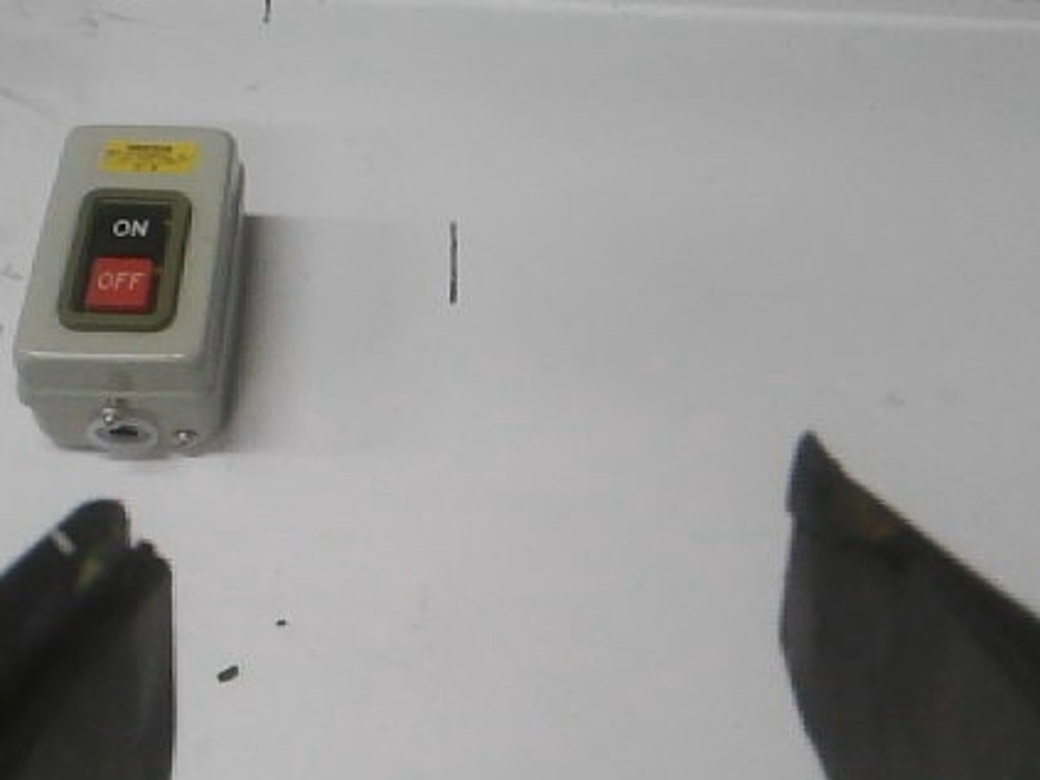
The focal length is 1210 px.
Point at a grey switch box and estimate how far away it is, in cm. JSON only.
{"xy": [126, 330], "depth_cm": 34.6}
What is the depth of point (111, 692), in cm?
10.1
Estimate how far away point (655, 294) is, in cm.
43.1
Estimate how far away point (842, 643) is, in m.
0.099
